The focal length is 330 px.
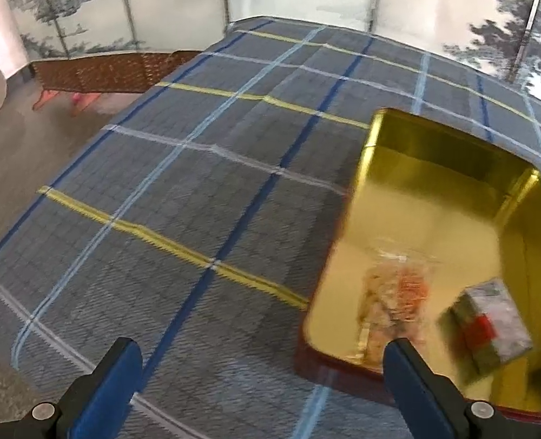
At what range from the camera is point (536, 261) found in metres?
0.21

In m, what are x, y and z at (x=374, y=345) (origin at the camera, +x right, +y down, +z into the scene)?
(0.062, 0.073, 0.179)

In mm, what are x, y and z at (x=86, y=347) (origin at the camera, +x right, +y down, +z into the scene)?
(-125, 85, 190)

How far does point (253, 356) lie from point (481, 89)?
0.54 metres

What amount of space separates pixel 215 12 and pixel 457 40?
0.83 m

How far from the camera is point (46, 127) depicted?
1.54m

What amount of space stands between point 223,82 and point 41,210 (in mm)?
272

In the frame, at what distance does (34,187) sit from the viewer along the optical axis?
4.042 feet

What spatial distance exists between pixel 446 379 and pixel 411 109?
0.37 metres

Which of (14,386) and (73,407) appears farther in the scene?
(14,386)

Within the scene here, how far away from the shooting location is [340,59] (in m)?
0.46

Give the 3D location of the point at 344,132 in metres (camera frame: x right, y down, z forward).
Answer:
(0.077, -0.092, 0.336)

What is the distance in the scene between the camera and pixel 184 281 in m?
0.23

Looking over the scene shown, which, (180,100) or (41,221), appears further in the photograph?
(180,100)

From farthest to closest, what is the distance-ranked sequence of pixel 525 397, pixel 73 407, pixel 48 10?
pixel 48 10 → pixel 525 397 → pixel 73 407

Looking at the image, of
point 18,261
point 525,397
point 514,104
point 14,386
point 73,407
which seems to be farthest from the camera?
point 14,386

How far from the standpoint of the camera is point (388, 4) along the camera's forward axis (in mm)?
848

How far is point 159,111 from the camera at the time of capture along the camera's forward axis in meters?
0.37

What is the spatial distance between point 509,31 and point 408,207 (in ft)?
3.04

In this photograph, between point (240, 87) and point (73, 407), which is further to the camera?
point (240, 87)

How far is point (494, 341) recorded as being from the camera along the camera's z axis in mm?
164

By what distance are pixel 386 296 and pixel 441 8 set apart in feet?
3.32

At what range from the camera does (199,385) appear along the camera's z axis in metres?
0.18
